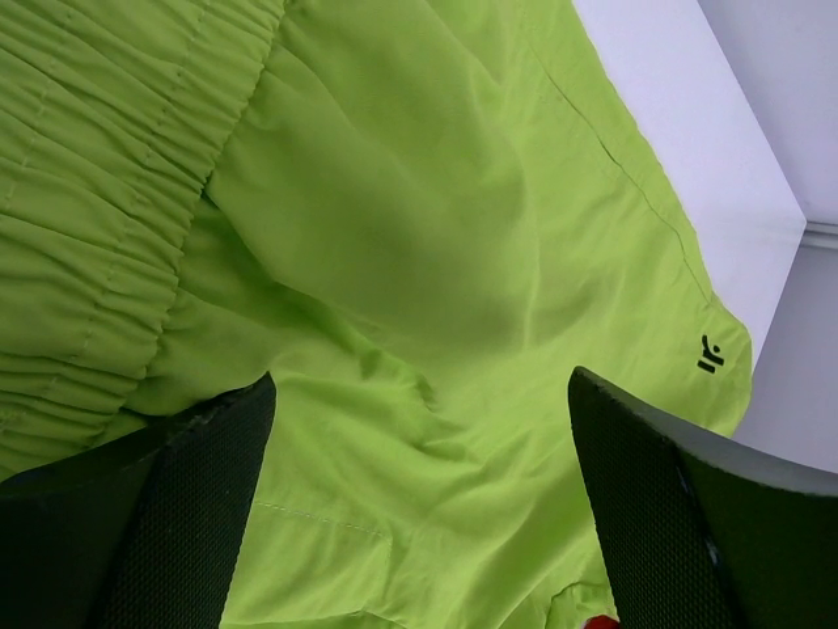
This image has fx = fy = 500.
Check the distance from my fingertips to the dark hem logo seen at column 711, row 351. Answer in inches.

14.3 in

